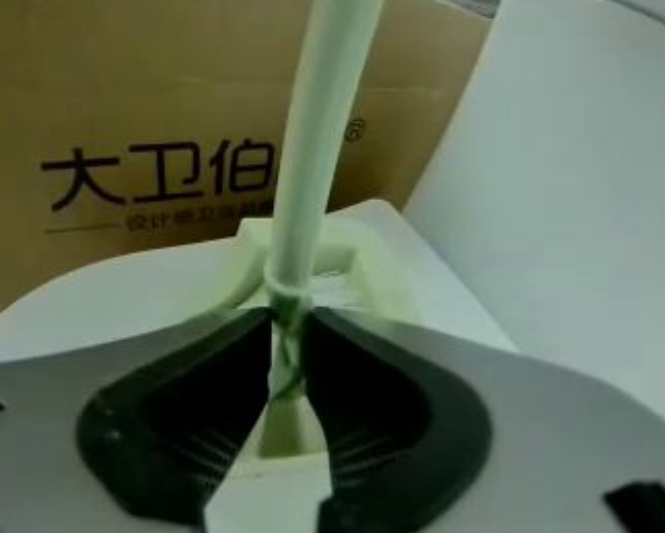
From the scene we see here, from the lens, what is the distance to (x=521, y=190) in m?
0.265

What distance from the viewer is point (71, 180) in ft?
0.811

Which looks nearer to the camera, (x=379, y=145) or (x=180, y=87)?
(x=180, y=87)

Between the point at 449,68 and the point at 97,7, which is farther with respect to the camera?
the point at 449,68

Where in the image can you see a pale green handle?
(348, 44)

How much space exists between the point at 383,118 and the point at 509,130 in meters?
0.206

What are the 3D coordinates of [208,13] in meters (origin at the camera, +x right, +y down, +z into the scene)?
(-0.103, -0.210, 0.189)

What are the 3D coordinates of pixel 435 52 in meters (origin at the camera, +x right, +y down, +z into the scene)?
(0.154, -0.280, 0.352)

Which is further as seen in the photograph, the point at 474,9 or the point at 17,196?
the point at 474,9

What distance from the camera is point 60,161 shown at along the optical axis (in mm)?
226

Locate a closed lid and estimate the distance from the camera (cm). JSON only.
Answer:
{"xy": [437, 293], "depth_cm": 29.6}

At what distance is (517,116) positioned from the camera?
9.49 inches

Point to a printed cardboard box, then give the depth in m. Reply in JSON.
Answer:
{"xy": [97, 118], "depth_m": 0.215}

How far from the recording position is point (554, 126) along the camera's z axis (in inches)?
8.58

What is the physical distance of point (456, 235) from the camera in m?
0.346

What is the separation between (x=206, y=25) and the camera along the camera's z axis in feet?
0.648

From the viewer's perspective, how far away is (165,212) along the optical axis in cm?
34.7

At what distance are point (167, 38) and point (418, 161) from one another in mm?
461

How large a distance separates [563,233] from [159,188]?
1.339 feet

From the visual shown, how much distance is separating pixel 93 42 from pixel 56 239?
9.62 inches
